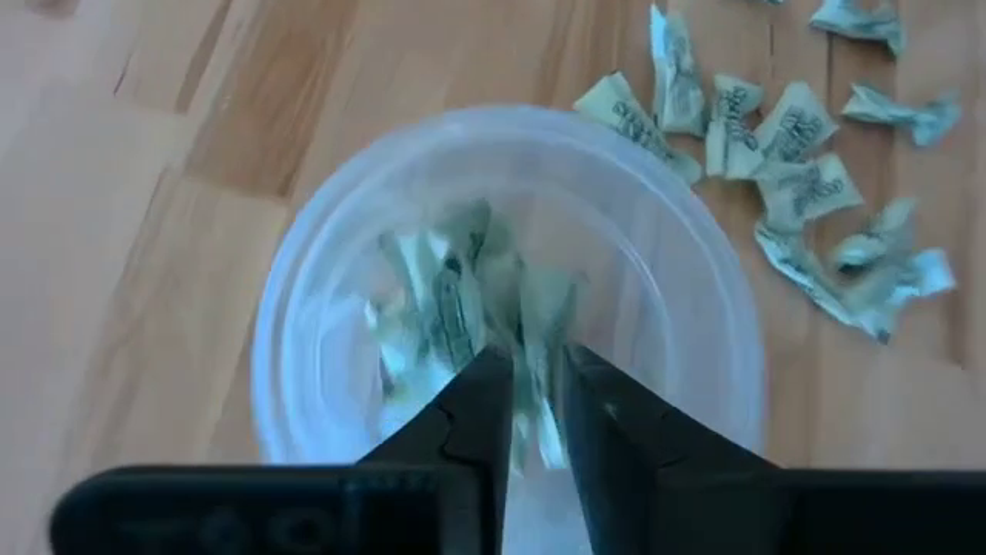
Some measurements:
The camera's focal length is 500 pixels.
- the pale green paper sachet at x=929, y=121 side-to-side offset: right: 0.201 m
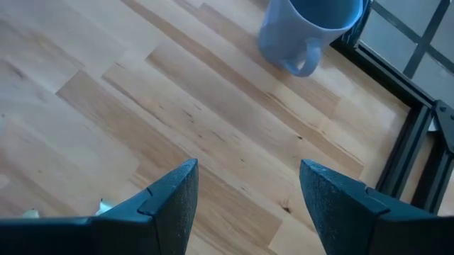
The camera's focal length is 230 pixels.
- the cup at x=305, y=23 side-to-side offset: right: 0.058 m
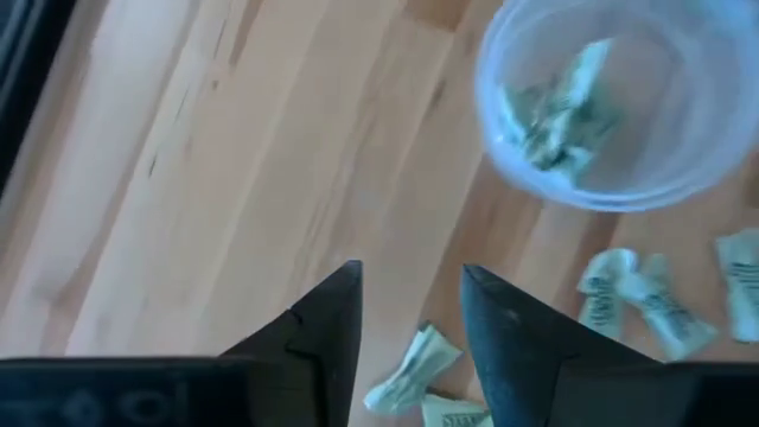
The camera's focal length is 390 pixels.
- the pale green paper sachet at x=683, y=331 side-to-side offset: right: 0.158 m
